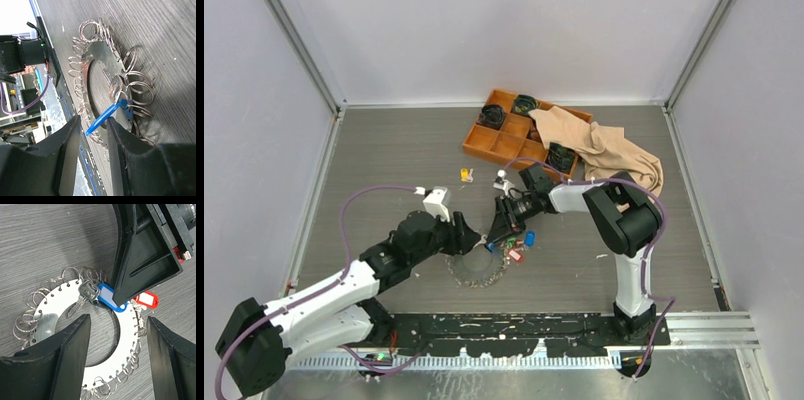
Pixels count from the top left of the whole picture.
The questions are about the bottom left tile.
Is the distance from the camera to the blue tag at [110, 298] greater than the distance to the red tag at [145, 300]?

No

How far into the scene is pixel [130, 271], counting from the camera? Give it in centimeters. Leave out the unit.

20.2

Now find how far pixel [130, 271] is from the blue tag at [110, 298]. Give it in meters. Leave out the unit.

0.044

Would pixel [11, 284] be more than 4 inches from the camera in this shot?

Yes

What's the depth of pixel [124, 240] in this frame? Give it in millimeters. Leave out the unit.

214

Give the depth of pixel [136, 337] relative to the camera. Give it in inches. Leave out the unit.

10.6

